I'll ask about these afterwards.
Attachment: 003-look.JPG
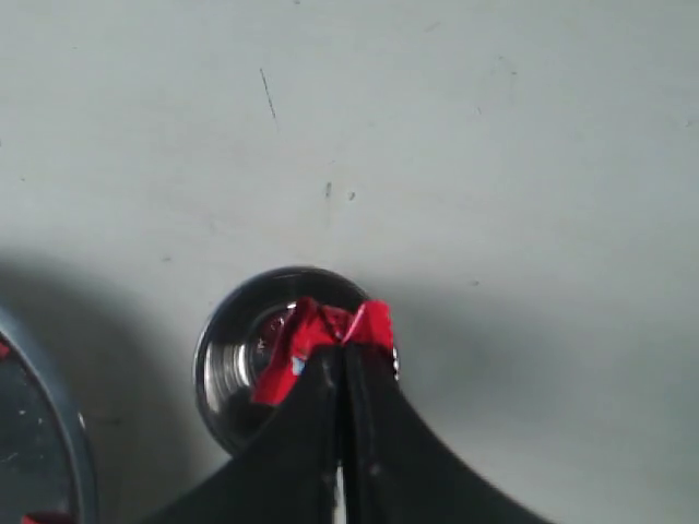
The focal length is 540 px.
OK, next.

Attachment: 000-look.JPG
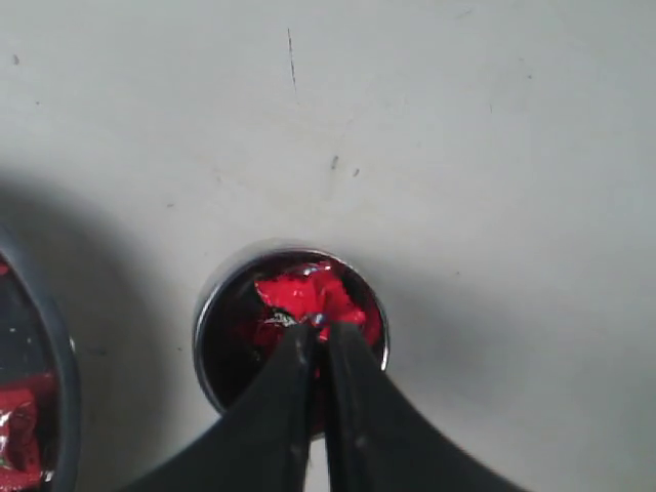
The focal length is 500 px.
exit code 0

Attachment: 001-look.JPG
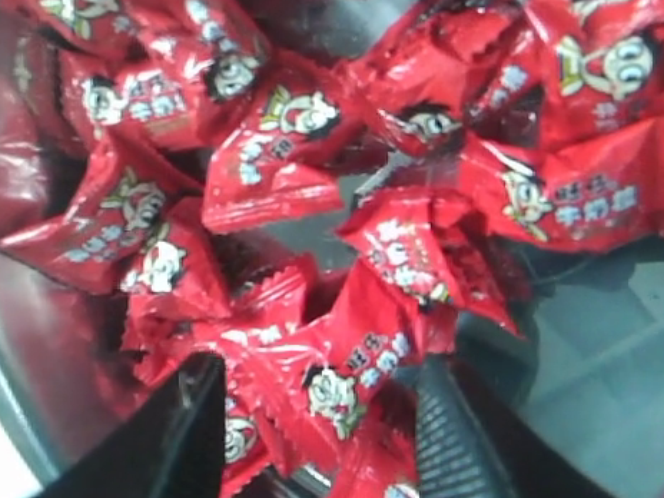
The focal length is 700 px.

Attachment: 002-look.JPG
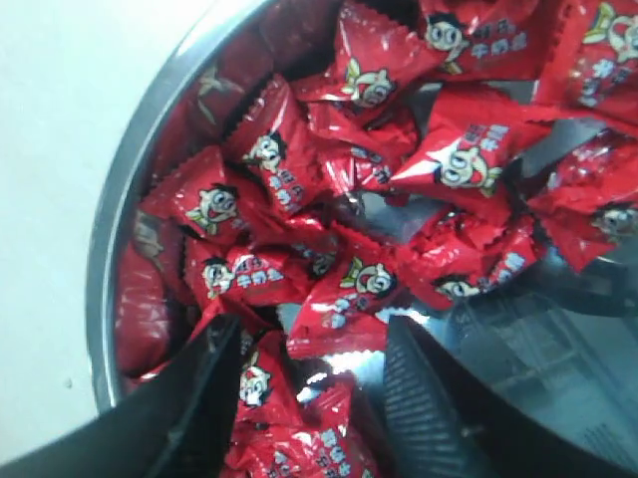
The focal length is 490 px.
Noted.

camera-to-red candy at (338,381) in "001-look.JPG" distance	143 millimeters
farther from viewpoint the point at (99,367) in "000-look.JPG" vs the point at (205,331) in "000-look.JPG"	the point at (99,367) in "000-look.JPG"
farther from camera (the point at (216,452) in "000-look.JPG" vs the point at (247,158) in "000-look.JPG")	the point at (247,158) in "000-look.JPG"
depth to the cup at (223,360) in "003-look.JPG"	173 millimeters
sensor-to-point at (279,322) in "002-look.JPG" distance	162 millimeters
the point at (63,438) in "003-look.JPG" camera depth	195 millimeters
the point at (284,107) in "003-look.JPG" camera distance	266 millimeters
